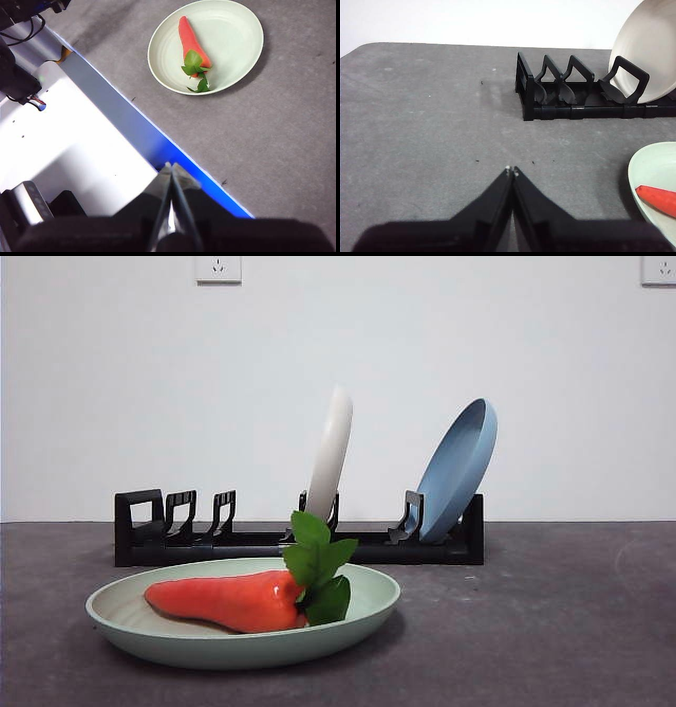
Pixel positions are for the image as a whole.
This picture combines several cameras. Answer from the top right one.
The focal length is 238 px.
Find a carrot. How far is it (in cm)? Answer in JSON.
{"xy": [659, 199], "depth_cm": 25.2}
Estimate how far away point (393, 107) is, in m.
0.409
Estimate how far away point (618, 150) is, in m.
0.349
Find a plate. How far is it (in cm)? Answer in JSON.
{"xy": [655, 174], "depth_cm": 29.9}
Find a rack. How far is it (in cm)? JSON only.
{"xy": [576, 99], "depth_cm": 42.6}
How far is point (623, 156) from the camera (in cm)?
33.9
